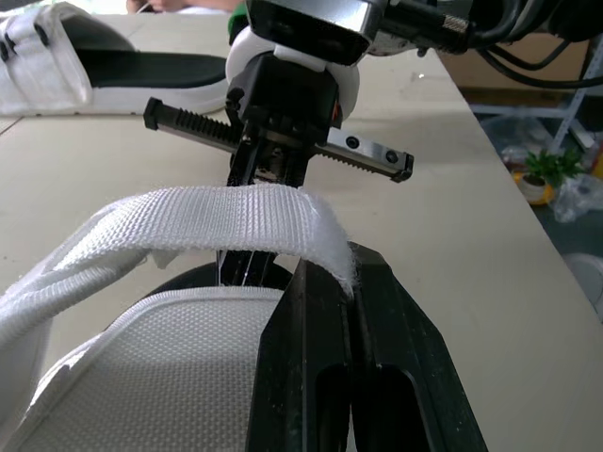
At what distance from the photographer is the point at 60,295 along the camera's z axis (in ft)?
0.222

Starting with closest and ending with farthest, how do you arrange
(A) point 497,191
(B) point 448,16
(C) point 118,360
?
(C) point 118,360, (B) point 448,16, (A) point 497,191

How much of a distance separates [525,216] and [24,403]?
0.253m

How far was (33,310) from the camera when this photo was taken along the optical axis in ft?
0.212

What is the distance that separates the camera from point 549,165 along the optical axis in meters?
1.096

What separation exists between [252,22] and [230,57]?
49 mm

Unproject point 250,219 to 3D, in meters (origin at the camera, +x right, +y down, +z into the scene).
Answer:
(-0.010, -0.001, 0.072)

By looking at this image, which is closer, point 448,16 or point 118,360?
point 118,360

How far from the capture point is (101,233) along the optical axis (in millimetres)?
70

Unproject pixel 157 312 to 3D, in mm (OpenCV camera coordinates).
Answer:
(-41, 24, 104)

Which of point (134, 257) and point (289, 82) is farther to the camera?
point (289, 82)

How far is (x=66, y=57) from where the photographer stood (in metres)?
0.290

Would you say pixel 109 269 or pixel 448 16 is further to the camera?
pixel 448 16

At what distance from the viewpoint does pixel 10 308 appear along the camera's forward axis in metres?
0.065

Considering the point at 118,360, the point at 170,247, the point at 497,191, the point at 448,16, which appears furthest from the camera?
the point at 497,191

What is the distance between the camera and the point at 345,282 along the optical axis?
7.1cm

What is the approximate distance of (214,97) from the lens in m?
0.309

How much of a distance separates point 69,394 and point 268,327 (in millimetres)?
59

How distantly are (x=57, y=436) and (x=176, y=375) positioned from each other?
0.027 metres

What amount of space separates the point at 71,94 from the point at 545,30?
35.6cm

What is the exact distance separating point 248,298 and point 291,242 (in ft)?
0.158

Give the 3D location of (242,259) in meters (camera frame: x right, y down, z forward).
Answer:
(-0.021, 0.012, 0.132)

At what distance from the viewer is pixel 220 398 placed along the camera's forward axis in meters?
0.087
